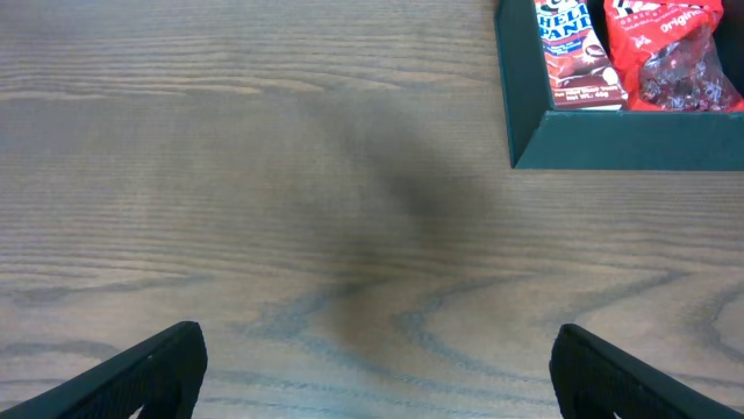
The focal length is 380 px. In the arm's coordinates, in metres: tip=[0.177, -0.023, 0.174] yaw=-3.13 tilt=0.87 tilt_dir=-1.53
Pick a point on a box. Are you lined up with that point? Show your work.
Box: at (626, 140)
Where the gripper would land if lowered vertically: (382, 364)
Gap right in the picture ≈ 0.178 m
Gap up in the picture ≈ 0.148 m
Picture right, in the arm's axes = (cos(yaw), sin(yaw)) = (cos(-3.13), sin(-3.13)) = (-1.000, -0.012)
Picture up, in the arm's axes = (-sin(yaw), cos(yaw)) = (0.012, -1.000)
Move = gap right × picture right + gap up × picture up = 0.178 × (-1.000, -0.012) + 0.148 × (0.012, -1.000) = (-0.176, -0.150) m
New position = tip + move = (0.177, -0.023) + (-0.176, -0.150) = (0.001, -0.173) m
Length of the move = √((-0.176)² + (-0.150)²) = 0.231 m
Lined up (within 0.02 m)? 0.231 ≥ 0.02, so no
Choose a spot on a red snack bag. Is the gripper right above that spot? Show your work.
Red snack bag: at (663, 47)
Where the gripper would land if lowered vertically: (382, 364)
Gap right in the picture ≈ 0.236 m
Gap up in the picture ≈ 0.243 m
Picture right, in the arm's axes = (cos(yaw), sin(yaw)) = (cos(-3.13), sin(-3.13)) = (-1.000, -0.012)
Picture up, in the arm's axes = (-sin(yaw), cos(yaw)) = (0.012, -1.000)
Move = gap right × picture right + gap up × picture up = 0.236 × (-1.000, -0.012) + 0.243 × (0.012, -1.000) = (-0.233, -0.246) m
New position = tip + move = (0.177, -0.023) + (-0.233, -0.246) = (-0.056, -0.269) m
Length of the move = √((-0.233)² + (-0.246)²) = 0.339 m
Lined up (within 0.02 m)? 0.339 ≥ 0.02, so no
